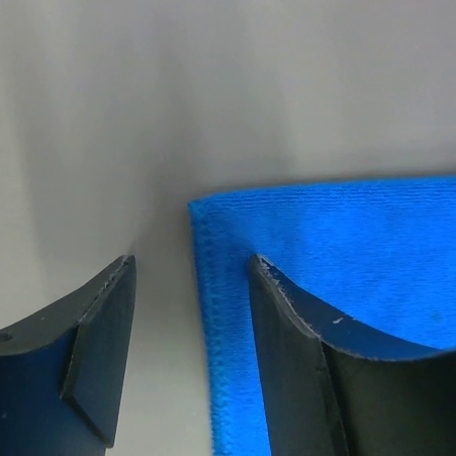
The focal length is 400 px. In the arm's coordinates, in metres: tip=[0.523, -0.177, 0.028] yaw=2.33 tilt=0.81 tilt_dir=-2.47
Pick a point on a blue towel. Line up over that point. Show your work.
Blue towel: pixel (416, 248)
Going straight down, the gripper lands at: (190, 264)
Offset right in the picture ≈ 0.088 m
Offset up in the picture ≈ 0.005 m
Picture right, in the arm's axes = (cos(yaw), sin(yaw)) = (cos(2.33), sin(2.33)) = (-0.688, 0.725)
Picture up, in the arm's axes = (-sin(yaw), cos(yaw)) = (-0.725, -0.688)
Move = offset right × picture right + offset up × picture up = 0.088 × (-0.688, 0.725) + 0.005 × (-0.725, -0.688) = (-0.064, 0.060) m
New position = tip + move = (0.523, -0.177) + (-0.064, 0.060) = (0.459, -0.117) m
Distance to move = √((-0.064)² + 0.060²) = 0.088 m
Lined up before moving (within 0.02 m)? 0.088 ≥ 0.02, so no
